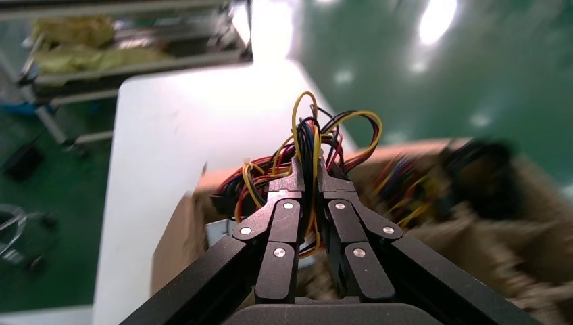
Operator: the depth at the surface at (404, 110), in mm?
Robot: roughly 2146 millimeters
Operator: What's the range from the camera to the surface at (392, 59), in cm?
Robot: roughly 262.7 centimeters
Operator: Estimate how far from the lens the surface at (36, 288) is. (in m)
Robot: roughly 1.264 meters
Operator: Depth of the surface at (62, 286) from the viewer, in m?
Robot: roughly 1.276 meters
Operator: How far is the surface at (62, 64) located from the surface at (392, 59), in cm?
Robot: roughly 239.9 centimeters
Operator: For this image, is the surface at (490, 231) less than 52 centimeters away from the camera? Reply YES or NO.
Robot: YES
